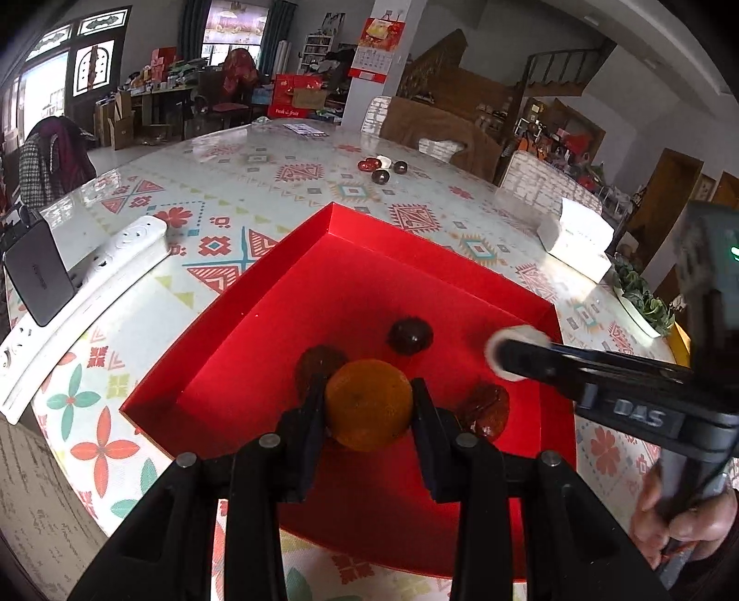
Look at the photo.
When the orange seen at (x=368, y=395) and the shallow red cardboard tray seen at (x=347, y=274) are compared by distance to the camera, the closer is the orange.
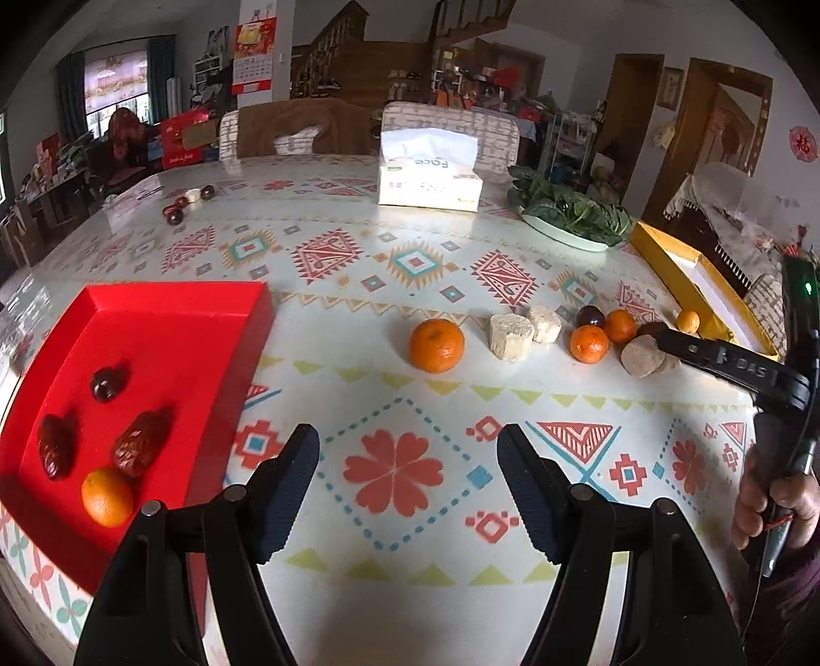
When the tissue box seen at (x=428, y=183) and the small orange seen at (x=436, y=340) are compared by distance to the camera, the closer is the small orange.
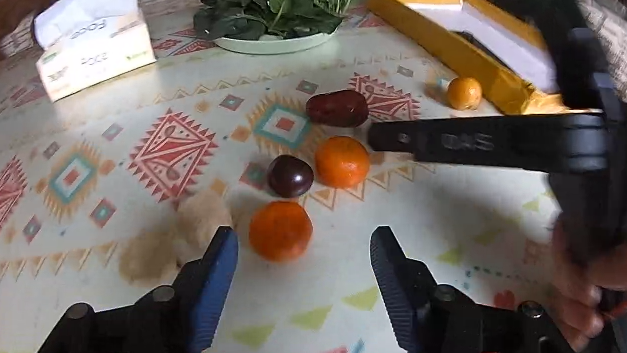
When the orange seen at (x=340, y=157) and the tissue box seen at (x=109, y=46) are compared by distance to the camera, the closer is the orange.
